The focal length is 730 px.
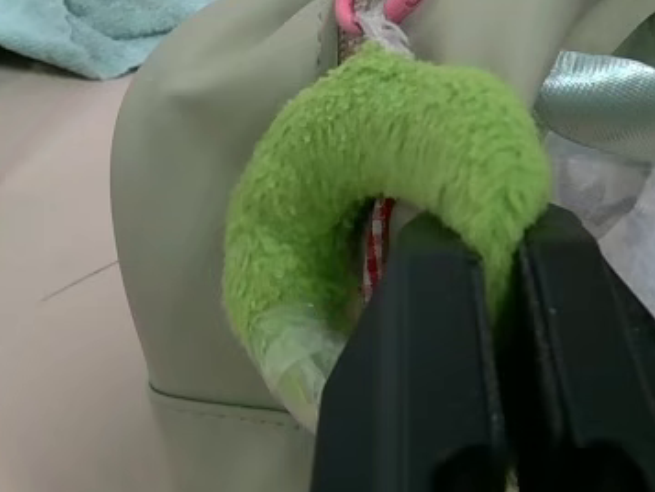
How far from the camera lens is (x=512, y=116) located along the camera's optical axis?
8.1 centimetres

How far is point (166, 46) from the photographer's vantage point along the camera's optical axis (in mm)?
143

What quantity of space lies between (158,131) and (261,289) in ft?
0.15

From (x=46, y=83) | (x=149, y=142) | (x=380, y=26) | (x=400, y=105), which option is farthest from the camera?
(x=46, y=83)

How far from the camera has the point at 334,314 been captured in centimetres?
10.3

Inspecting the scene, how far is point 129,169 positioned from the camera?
0.461ft

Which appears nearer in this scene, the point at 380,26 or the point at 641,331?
the point at 641,331

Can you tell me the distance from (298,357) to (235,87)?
51mm

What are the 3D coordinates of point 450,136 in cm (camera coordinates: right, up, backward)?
(1.4, 1.3, -8.2)

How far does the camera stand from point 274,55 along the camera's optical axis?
0.402 ft

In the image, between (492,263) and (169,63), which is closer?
(492,263)

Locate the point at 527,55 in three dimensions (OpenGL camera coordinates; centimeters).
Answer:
(3.0, 2.9, -10.7)

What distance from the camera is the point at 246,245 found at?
0.341ft

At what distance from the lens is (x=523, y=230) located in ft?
0.25

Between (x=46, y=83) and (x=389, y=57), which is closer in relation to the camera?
(x=389, y=57)

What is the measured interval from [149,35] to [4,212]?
0.20m

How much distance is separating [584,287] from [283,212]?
0.150 feet

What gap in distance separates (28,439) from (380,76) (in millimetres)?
201

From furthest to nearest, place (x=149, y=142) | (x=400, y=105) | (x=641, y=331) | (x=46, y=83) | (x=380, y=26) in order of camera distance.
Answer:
(x=46, y=83), (x=149, y=142), (x=380, y=26), (x=400, y=105), (x=641, y=331)

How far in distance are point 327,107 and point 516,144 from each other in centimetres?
2.7

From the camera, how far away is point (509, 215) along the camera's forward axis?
0.248 ft

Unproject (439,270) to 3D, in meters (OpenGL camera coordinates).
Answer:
(0.011, -0.002, -0.069)

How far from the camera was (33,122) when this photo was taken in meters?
0.42
